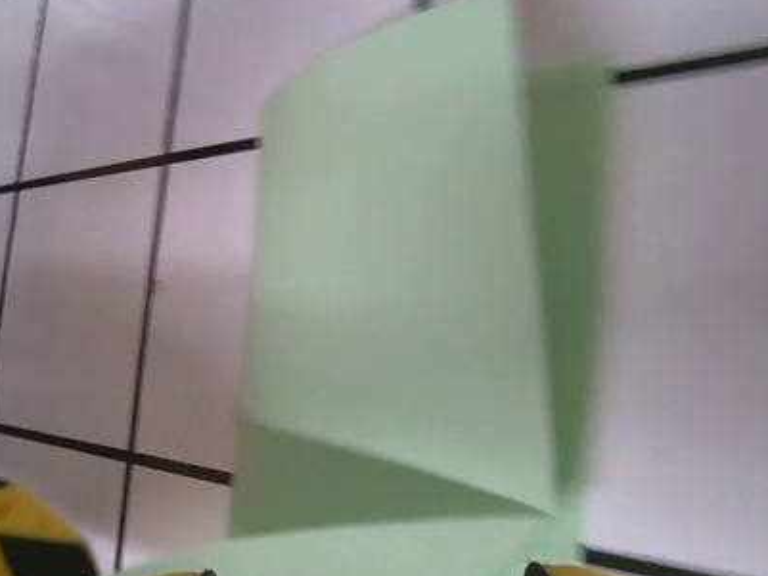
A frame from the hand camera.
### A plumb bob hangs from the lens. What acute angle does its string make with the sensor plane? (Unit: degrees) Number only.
53

